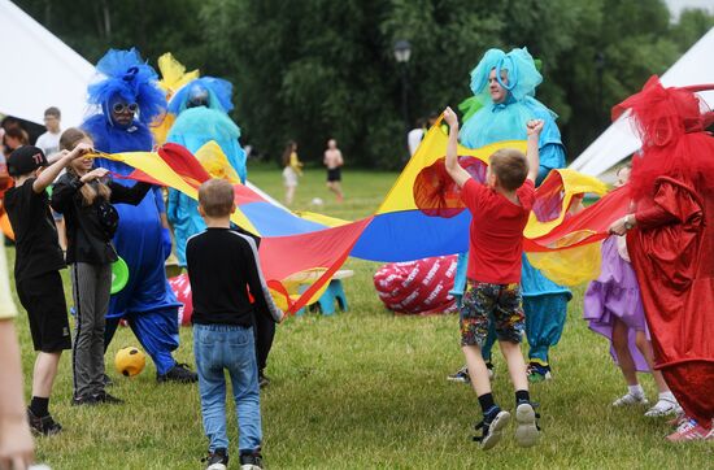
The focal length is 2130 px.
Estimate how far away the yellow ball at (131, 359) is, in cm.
1535.2
